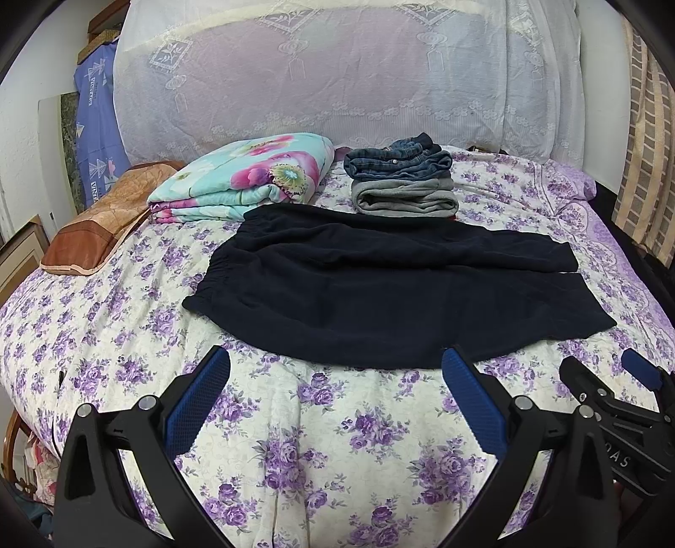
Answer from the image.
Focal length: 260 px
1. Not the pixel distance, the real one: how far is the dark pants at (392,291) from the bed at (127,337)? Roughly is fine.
About 16 in.
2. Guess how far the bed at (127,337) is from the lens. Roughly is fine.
Approximately 11 in.
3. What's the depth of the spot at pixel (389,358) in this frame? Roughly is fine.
11 in or so.
